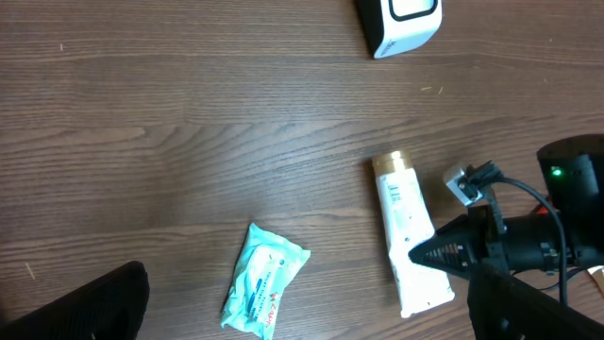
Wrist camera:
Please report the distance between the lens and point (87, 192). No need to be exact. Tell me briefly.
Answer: About 35 cm from the camera.
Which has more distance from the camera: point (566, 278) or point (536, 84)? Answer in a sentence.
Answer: Point (536, 84) lies farther out.
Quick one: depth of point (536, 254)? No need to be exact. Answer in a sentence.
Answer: It's roughly 31 cm from the lens.
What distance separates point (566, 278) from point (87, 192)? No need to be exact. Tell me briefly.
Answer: Looks like 52 cm.
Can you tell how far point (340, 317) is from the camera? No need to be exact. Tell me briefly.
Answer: Around 42 cm.
